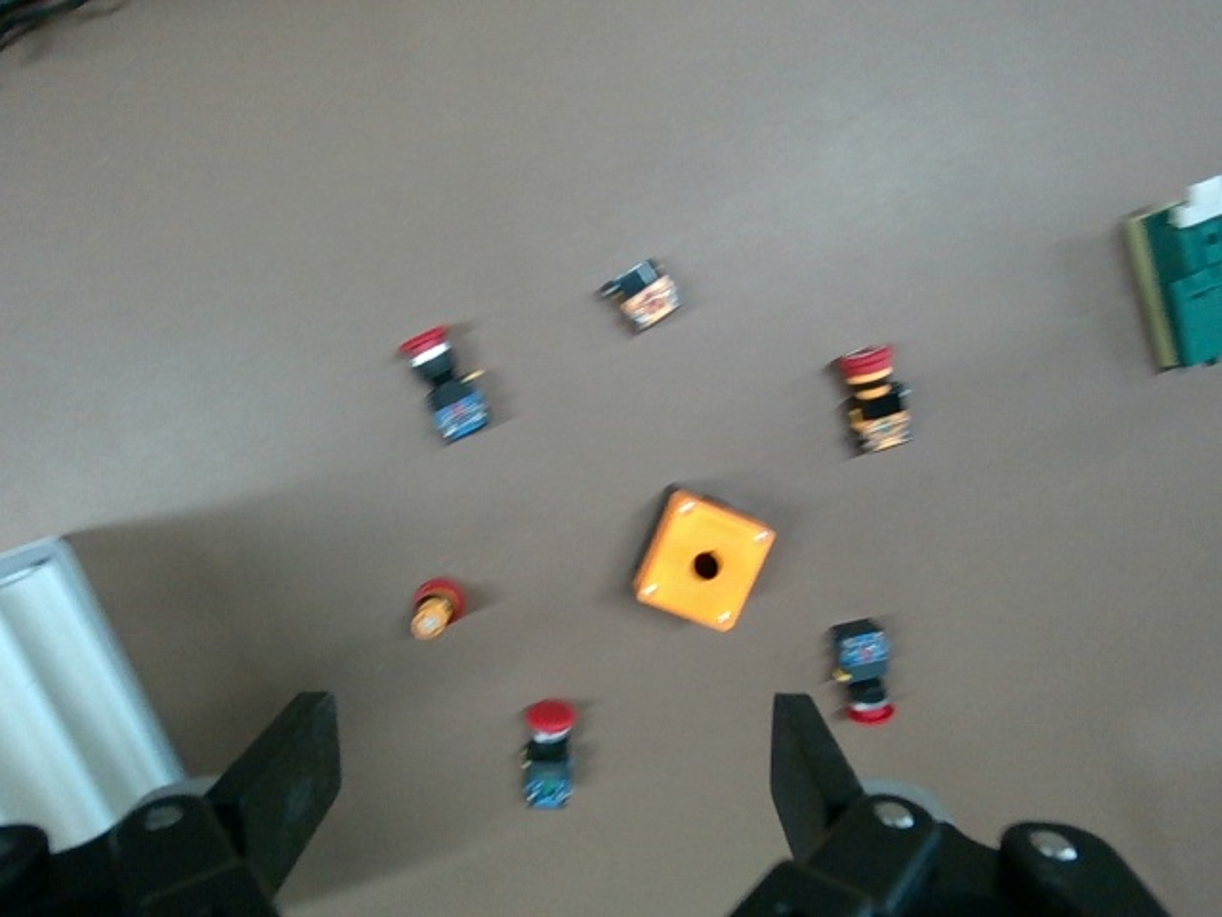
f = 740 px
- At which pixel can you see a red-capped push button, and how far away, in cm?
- column 548, row 751, 57.8 centimeters
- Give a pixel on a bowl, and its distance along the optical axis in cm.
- I can't answer that: there isn't a bowl in the photo.
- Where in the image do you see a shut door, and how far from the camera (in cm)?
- I can't find the shut door in this picture.
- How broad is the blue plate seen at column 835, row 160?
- I'd need a view that shows the blue plate, and this one doesn't.
